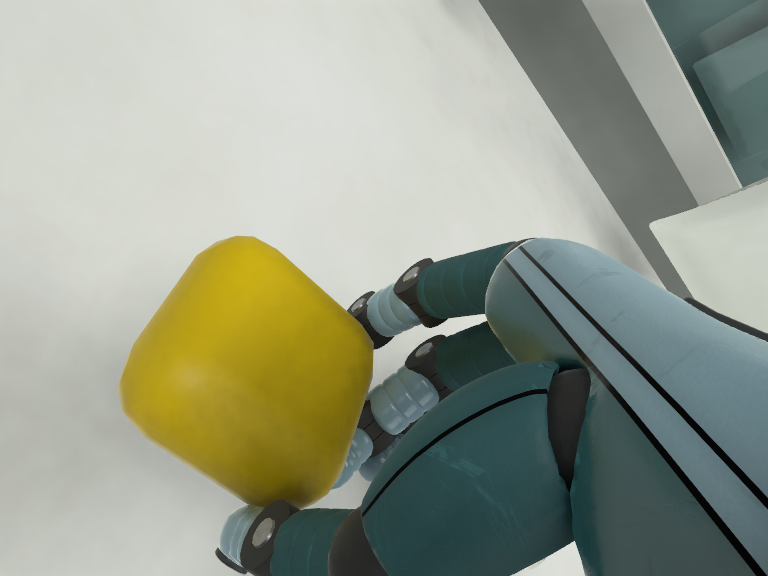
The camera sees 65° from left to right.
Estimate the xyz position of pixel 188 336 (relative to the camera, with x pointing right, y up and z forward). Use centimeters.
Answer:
(-3.8, -0.9, 11.7)

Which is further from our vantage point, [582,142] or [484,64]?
[582,142]

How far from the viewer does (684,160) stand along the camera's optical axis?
1.000 metres

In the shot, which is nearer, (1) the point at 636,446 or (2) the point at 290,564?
(1) the point at 636,446

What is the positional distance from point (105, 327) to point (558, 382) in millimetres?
165

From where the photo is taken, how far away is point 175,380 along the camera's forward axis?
0.371ft

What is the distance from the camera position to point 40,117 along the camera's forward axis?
8.19 inches

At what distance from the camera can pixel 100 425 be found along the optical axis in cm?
18.7

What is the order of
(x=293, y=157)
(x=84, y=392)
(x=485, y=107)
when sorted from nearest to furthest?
(x=84, y=392) → (x=293, y=157) → (x=485, y=107)

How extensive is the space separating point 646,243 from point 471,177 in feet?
3.264

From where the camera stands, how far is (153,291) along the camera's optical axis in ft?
0.714

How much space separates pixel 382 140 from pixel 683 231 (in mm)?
378

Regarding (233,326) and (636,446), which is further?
(233,326)

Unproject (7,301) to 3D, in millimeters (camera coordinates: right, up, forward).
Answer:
(-112, -4, 179)

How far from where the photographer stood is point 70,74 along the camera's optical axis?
0.223m

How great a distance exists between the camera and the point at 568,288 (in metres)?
0.096

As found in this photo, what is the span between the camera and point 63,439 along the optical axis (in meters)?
0.177

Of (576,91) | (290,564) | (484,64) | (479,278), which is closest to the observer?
(290,564)

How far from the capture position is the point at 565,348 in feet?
0.283

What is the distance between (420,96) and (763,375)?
0.411 metres

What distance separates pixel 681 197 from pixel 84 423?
1.276 metres

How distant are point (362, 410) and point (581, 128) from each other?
45.40 inches

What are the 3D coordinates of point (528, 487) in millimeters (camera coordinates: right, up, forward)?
(18, -25, 76)
